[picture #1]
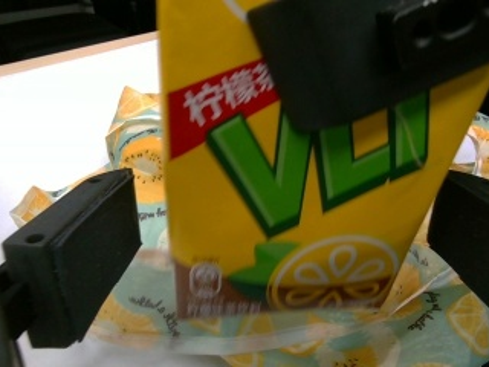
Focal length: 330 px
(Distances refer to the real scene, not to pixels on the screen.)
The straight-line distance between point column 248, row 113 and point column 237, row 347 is 5.0 in.
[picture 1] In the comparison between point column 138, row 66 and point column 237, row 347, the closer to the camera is point column 237, row 347.
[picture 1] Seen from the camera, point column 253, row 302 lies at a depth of 3.7 in.
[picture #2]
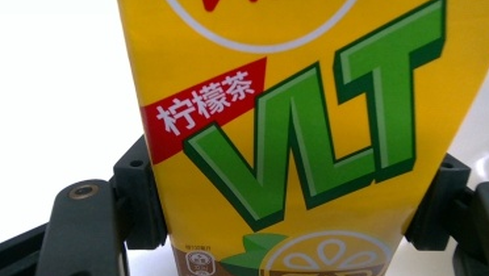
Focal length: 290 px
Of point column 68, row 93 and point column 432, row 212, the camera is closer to point column 432, row 212.
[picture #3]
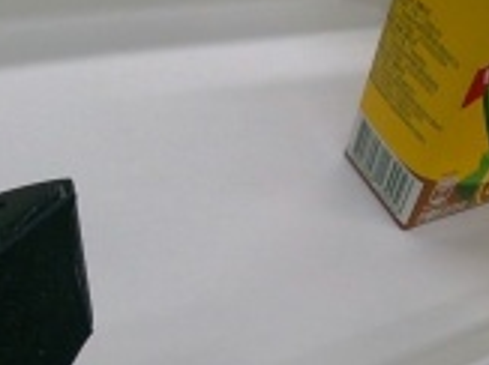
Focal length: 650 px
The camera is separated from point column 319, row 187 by 8.8 in.
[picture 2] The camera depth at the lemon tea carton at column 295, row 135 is 2.3 in.
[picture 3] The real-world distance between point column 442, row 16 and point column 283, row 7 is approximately 5.3 in.
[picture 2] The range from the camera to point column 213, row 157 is 2.5 in.
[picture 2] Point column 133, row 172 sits 2.8 in from the camera.
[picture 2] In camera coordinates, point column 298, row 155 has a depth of 2.4 in.
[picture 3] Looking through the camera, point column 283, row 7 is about 11.7 in away.
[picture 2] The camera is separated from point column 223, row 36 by 2.0 in.
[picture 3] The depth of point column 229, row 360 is 6.8 in.
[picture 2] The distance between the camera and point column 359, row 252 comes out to 3.1 in.
